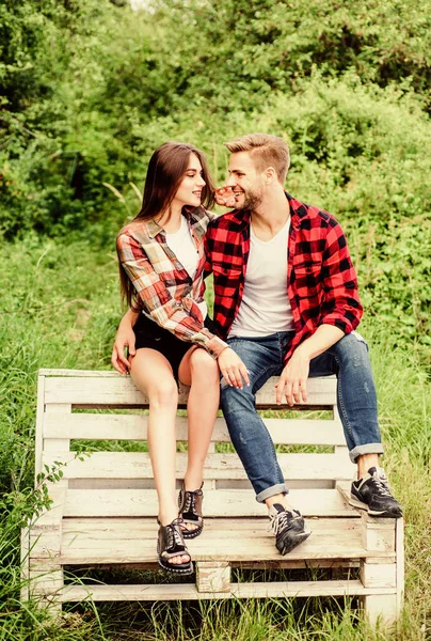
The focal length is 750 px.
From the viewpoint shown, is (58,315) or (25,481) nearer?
(25,481)

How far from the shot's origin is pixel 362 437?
2803 mm

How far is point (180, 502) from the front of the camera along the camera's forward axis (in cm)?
291

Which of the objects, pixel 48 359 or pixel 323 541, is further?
pixel 48 359

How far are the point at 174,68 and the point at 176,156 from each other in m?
8.35

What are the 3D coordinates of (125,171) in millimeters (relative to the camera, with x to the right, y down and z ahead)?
(-1313, -2167, 10867)

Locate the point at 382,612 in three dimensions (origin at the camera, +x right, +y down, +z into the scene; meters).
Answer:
(0.60, 1.05, 2.69)

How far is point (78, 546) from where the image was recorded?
8.68ft

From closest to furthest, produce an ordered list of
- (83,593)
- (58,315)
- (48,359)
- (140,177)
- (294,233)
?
(83,593)
(294,233)
(48,359)
(58,315)
(140,177)

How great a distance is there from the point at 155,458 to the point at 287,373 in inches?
24.1

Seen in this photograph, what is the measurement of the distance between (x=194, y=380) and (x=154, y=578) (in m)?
0.87

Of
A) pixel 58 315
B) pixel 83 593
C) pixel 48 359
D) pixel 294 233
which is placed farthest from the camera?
pixel 58 315

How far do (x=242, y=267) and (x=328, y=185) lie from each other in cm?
351

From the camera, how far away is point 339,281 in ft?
10.2

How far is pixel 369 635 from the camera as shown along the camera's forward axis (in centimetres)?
259

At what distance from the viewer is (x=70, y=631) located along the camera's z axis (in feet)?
8.34

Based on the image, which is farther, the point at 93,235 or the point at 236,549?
the point at 93,235

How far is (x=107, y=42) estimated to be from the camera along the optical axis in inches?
431

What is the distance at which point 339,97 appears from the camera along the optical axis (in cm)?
736

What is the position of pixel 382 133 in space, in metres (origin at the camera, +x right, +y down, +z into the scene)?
(1.59, -1.78, 7.09)

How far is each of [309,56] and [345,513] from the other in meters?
7.33

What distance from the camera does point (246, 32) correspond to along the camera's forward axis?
32.6 feet

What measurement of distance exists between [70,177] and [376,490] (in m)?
9.26
